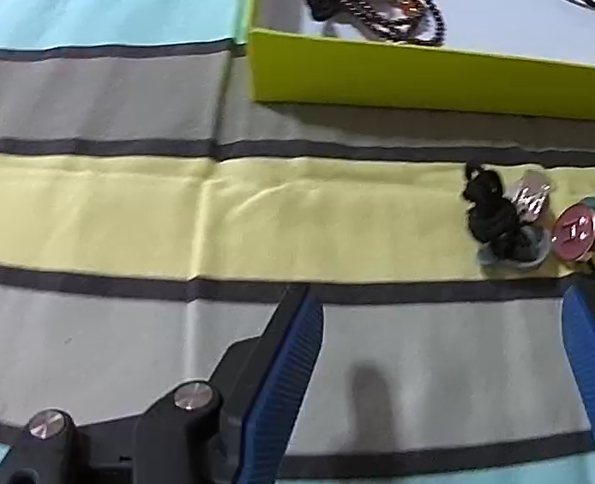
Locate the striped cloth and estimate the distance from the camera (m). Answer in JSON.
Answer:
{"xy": [105, 219], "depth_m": 0.173}

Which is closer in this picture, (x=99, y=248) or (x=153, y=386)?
(x=153, y=386)

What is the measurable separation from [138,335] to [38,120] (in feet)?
0.33

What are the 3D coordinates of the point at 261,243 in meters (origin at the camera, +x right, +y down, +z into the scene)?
(-0.012, 0.001, 0.166)

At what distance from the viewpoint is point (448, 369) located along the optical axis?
146 millimetres

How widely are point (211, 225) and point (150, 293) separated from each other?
3.0cm

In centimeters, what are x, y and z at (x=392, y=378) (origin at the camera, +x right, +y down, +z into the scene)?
(2.5, 3.9, 14.6)

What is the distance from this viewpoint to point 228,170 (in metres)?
0.18

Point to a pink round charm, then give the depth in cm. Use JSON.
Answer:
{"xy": [579, 232], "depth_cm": 15.0}

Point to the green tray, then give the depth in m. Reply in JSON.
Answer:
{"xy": [534, 81], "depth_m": 0.166}

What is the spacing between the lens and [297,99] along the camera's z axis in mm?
188

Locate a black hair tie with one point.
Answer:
(491, 219)

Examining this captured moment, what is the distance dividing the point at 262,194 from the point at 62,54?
12.1cm

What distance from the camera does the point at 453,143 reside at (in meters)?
0.18

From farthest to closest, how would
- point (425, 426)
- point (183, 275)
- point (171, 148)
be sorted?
point (171, 148) → point (183, 275) → point (425, 426)

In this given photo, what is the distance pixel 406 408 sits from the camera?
14.2cm

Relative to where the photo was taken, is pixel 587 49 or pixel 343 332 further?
pixel 587 49

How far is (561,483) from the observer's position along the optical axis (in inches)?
4.98

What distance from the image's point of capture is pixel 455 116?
0.19 meters

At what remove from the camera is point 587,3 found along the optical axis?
0.22 metres

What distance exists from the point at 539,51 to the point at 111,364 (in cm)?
20.5
